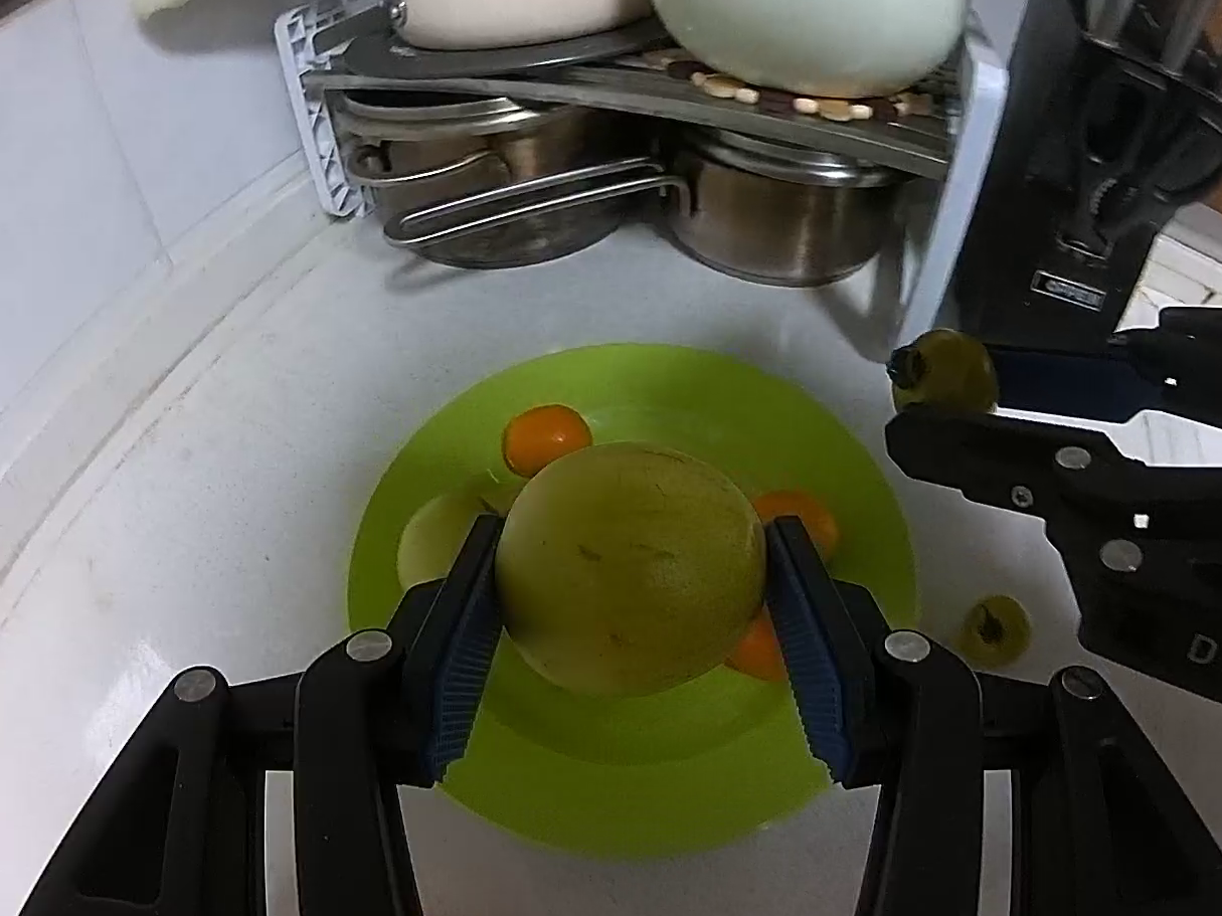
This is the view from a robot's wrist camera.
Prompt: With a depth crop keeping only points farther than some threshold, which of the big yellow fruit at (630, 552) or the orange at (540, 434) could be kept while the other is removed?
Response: the orange

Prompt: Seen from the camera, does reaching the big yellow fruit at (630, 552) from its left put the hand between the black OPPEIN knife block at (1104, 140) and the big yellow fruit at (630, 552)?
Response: no

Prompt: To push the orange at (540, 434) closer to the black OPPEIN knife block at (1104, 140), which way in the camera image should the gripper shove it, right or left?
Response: right

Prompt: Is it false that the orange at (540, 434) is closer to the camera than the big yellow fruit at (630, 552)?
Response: yes

